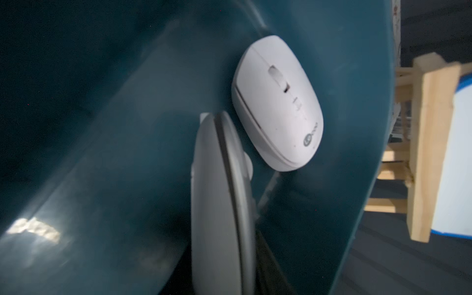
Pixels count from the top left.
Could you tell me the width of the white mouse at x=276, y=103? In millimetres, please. About 51 millimetres.
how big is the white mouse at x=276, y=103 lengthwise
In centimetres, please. Approximately 8 centimetres.
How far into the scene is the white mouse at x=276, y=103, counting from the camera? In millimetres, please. The depth is 96 millimetres.
